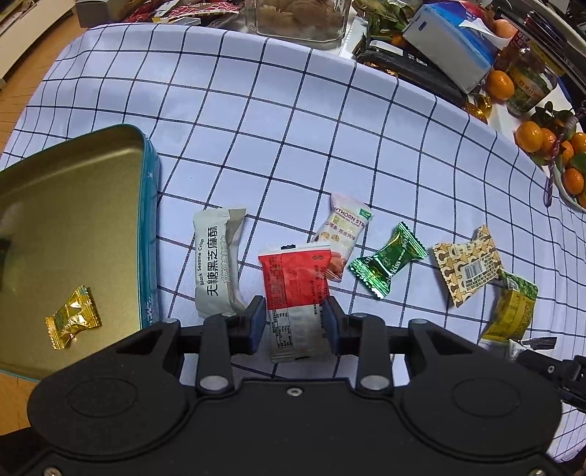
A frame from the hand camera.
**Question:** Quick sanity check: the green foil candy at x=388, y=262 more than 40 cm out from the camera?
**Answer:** no

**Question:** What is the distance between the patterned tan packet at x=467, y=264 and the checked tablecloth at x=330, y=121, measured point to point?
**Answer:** about 16.7 cm

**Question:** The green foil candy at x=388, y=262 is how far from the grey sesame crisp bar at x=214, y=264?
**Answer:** about 11.7 cm

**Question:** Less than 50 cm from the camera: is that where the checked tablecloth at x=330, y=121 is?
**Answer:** yes

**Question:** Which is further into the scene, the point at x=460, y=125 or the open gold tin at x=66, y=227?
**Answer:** the point at x=460, y=125

